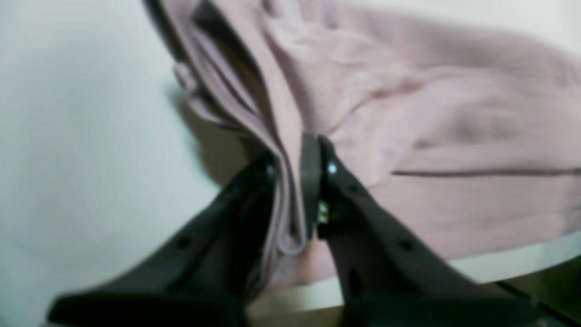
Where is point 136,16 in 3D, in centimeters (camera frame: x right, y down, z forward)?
(-7.5, -7.1, 11.6)

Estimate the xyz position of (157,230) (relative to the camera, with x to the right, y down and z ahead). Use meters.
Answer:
(-0.077, 0.036, 0.137)

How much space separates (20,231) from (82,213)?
30mm

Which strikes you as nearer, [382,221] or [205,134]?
[382,221]

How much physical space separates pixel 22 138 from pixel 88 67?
0.045 metres

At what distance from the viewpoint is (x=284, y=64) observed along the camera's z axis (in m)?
0.119

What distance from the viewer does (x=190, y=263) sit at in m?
0.057

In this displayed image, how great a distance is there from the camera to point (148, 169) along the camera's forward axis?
129mm

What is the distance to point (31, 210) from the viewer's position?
4.72 inches

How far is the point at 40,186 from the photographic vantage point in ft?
0.390

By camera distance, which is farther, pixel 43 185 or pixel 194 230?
pixel 43 185

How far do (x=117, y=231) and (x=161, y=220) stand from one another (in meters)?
0.022

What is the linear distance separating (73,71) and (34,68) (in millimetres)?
15

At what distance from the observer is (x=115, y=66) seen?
0.379 ft

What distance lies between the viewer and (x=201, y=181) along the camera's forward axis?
138 millimetres

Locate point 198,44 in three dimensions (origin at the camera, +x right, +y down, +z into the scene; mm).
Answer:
(-42, -53, 107)

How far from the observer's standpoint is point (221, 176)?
141 mm

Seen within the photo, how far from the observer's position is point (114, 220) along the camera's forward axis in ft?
0.428

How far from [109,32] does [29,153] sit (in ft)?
0.224

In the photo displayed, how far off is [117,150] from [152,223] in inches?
1.68
